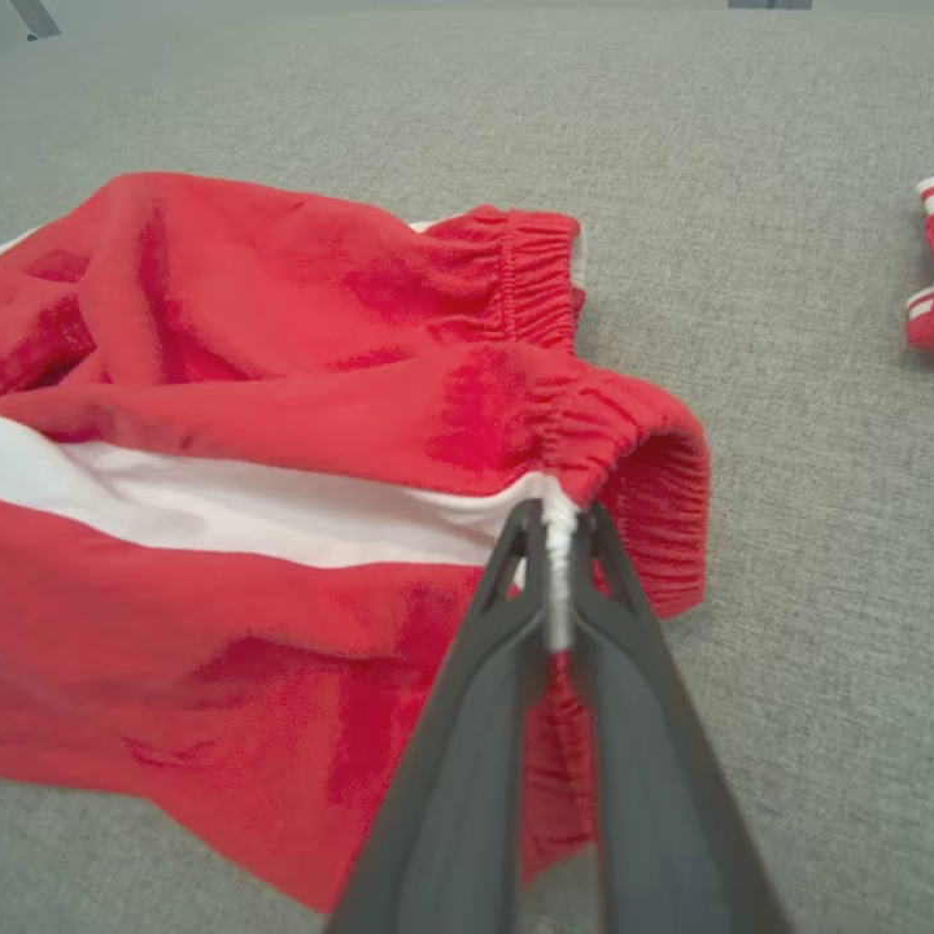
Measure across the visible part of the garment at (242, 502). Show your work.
Real size ≈ 16.0 cm
Edges: (133, 793), (355, 205)
Size in pixels = √((355 − 133)² + (793 − 205)²) = 629 px
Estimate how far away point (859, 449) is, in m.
0.15
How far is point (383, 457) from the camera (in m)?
0.12
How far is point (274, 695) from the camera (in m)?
0.13
